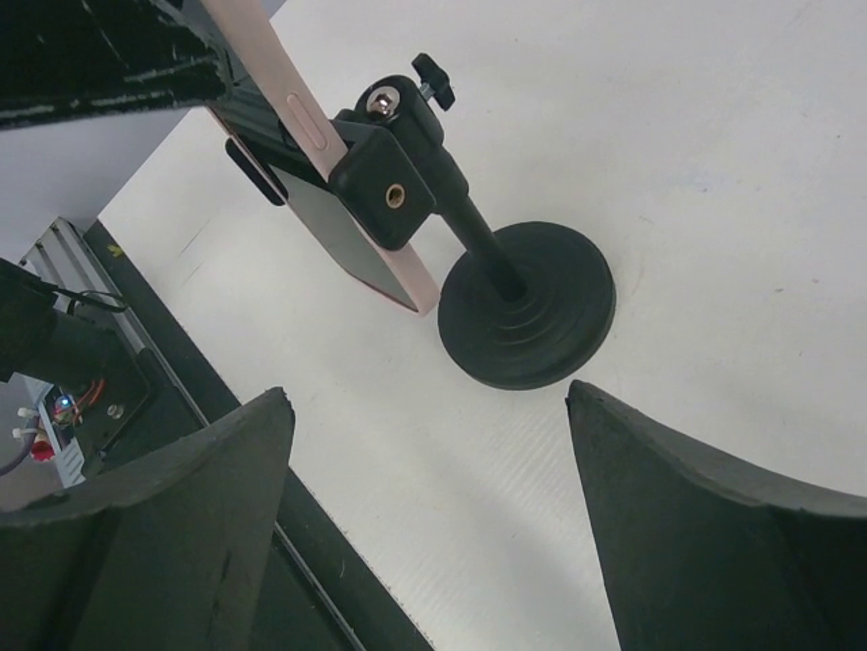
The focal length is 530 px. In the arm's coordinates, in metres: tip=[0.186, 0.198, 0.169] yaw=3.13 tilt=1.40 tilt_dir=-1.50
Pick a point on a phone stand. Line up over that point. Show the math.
Phone stand: at (529, 294)
Going straight down, the gripper lands at: (562, 497)
Gap right in the image ≈ -0.003 m
Gap up in the image ≈ 0.116 m
Image right, in the arm's axes = (cos(yaw), sin(yaw)) = (cos(3.13), sin(3.13)) = (-1.000, 0.012)
Image up, in the arm's axes = (-sin(yaw), cos(yaw)) = (-0.012, -1.000)
Move = gap right × image right + gap up × image up = -0.003 × (-1.000, 0.012) + 0.116 × (-0.012, -1.000) = (0.002, -0.116) m
Target = tip + move = (0.186, 0.198) + (0.002, -0.116) = (0.188, 0.082) m
Length of the move = √(0.002² + (-0.116)²) = 0.116 m
Lined up to begin with (within 0.02 m)? 0.116 ≥ 0.02, so no
